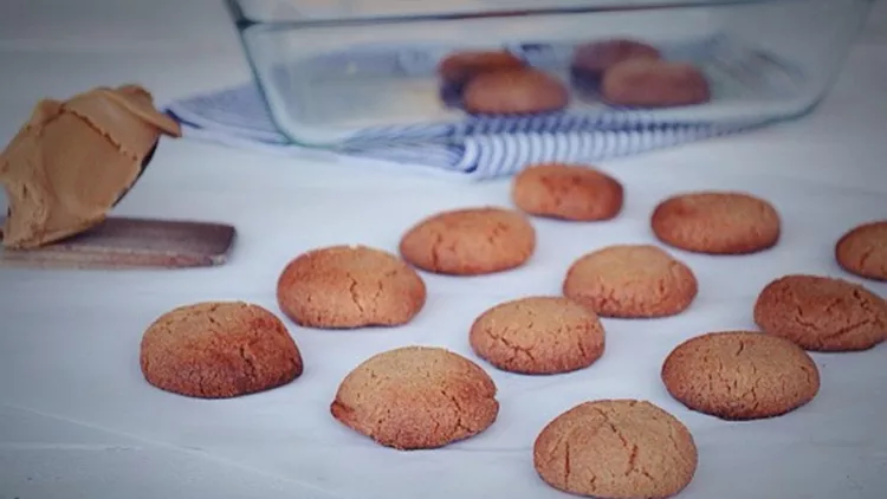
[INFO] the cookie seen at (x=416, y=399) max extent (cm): 5.3
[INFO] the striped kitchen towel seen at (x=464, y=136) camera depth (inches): 37.8
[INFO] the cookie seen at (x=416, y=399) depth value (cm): 70.1
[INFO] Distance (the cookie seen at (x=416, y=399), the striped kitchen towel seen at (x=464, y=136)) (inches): 10.9
